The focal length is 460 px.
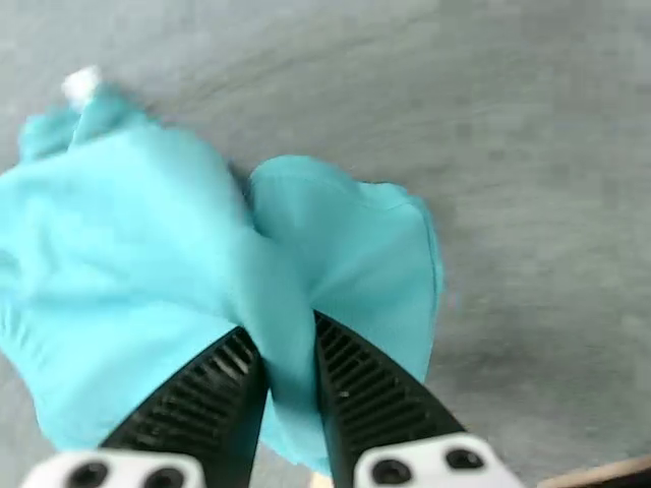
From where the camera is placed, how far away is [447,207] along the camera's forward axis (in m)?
0.24

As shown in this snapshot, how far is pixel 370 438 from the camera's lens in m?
0.09

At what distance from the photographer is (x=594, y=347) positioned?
9.48 inches

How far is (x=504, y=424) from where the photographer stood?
253 millimetres

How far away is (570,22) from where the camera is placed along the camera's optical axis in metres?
0.22

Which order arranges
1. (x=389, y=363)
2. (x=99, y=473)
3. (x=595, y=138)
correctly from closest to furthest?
(x=99, y=473) < (x=389, y=363) < (x=595, y=138)

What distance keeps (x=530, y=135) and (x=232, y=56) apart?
0.16 meters

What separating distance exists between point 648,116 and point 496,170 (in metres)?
0.07

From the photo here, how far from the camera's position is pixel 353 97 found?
23.8 centimetres

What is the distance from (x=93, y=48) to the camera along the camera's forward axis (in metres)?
0.25

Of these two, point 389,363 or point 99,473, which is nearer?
point 99,473

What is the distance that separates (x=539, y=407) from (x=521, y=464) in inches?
1.38

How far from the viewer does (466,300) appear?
0.25 metres

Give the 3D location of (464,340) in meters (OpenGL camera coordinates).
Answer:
(0.080, -0.054, -0.249)

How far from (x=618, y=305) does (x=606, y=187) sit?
2.39 inches

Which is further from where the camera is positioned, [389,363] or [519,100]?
[519,100]

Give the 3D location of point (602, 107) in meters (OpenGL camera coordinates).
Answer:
(0.138, 0.064, -0.223)

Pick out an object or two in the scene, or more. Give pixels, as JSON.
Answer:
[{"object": "teal shirt", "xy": [154, 254]}]
